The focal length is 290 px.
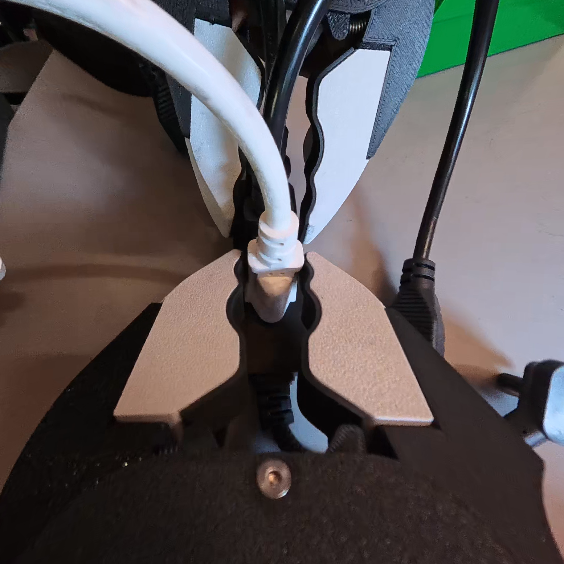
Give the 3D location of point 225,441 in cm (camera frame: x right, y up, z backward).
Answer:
(-2.8, -7.7, -14.4)

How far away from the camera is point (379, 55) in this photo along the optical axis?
0.359ft

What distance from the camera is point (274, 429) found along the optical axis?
0.475 ft

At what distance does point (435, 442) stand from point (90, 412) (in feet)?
0.238

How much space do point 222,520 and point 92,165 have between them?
0.788 ft

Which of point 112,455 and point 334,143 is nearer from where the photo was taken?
point 112,455

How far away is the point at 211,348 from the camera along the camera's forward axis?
0.079m

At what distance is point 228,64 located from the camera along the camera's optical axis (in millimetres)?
107

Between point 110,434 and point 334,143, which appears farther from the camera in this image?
point 334,143

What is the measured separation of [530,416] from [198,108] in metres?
0.188

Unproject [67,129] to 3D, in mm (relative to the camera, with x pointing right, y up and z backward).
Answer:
(-167, 120, -219)

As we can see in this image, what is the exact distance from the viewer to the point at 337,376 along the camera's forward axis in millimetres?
73

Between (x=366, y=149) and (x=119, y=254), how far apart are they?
155mm

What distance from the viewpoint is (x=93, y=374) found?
7.1cm

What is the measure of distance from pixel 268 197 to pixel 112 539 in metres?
0.082

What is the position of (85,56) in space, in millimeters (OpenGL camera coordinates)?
(-168, 193, -239)

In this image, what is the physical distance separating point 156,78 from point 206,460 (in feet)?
0.805

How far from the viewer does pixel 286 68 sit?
8.7cm

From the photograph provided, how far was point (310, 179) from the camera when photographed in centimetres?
13.7

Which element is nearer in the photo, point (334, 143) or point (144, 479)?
point (144, 479)

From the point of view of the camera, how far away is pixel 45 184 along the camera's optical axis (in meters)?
0.197
